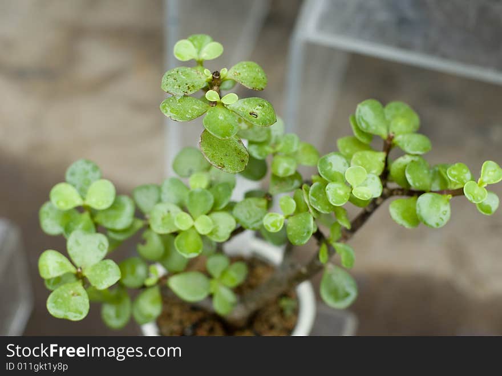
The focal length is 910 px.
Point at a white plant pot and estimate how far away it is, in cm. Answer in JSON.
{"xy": [300, 291], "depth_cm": 42.9}
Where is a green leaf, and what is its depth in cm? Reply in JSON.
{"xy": [255, 110], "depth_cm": 29.4}
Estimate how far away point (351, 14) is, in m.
0.504
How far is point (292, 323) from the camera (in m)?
0.422
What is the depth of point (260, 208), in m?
0.334
